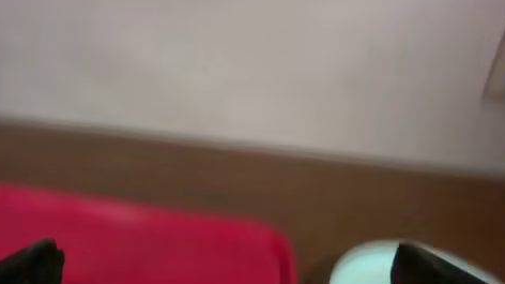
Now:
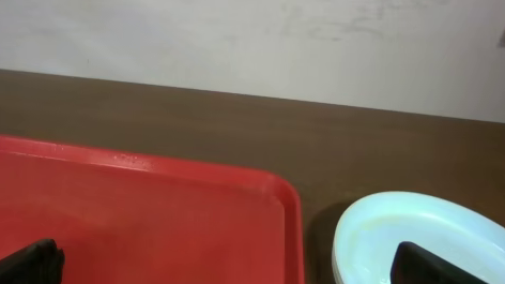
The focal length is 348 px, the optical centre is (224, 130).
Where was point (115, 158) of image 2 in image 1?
[113, 206]
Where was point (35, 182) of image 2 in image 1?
[34, 230]
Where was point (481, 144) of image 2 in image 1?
[471, 193]
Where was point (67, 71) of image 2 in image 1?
[69, 117]
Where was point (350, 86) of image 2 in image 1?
[342, 135]
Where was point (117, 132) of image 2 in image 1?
[115, 179]
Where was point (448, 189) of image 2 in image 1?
[440, 239]
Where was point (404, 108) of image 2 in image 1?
[395, 157]
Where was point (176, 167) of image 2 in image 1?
[172, 216]
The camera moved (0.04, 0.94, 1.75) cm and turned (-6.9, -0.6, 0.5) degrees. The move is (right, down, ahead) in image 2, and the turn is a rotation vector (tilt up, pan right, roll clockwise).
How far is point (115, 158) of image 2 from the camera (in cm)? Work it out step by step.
Match in image 1: (113, 206)
Lens distortion: small
Without the rotation = (113, 206) rotated by (6.9, 0.6, -0.5) degrees = (120, 164)
Shift in y = 164 - 158 = 6 px, too small to triangulate
Depth by eye: about 41.1 cm
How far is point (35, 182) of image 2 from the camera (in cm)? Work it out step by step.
Match in image 1: (34, 230)
Lens distortion: small
Without the rotation = (34, 230) rotated by (6.9, 0.6, -0.5) degrees = (44, 187)
Shift in x = 44 - 35 = 9 px, too small to triangulate
Depth by eye: about 37.9 cm
